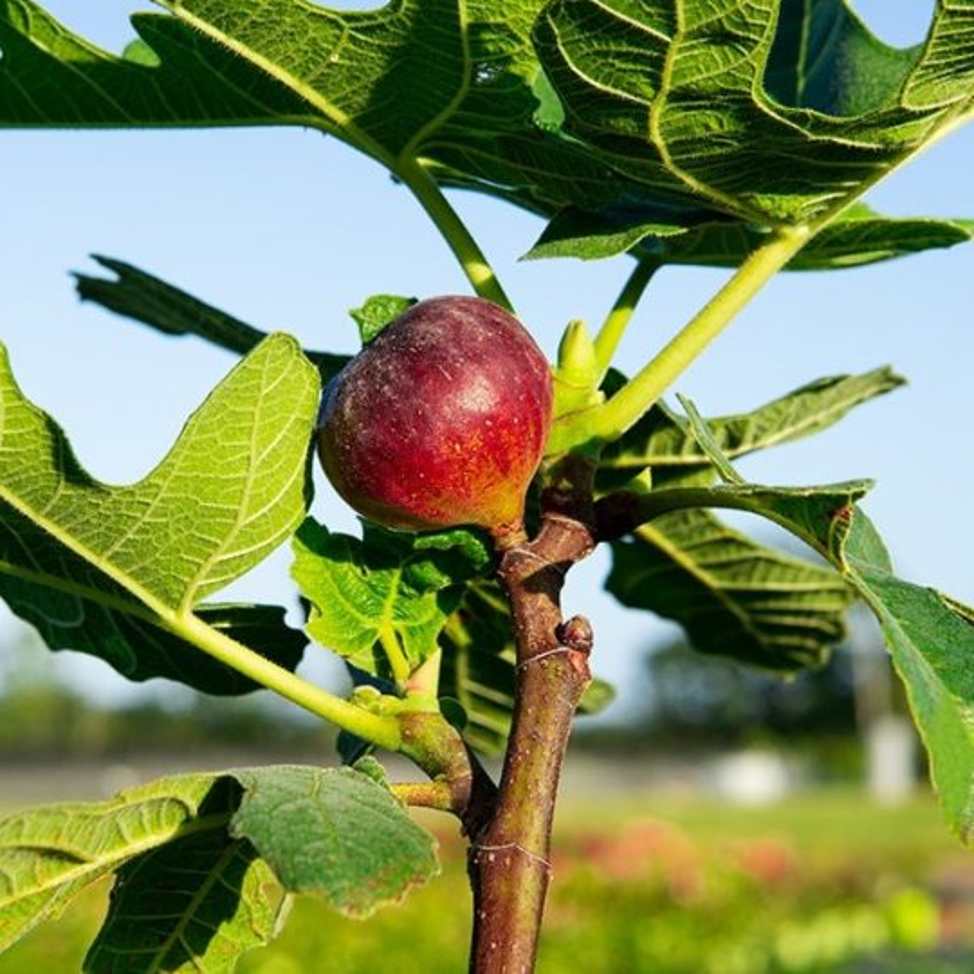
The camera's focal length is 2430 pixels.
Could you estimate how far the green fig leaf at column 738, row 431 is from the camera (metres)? About 0.530 m.
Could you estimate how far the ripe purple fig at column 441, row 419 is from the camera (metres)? About 0.420 m.
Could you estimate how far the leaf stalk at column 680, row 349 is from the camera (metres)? About 0.457 m.
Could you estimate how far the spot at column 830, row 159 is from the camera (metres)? About 0.449 m.
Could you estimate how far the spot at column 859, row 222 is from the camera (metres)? About 0.493 m.
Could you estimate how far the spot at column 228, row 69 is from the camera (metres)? About 0.487 m.
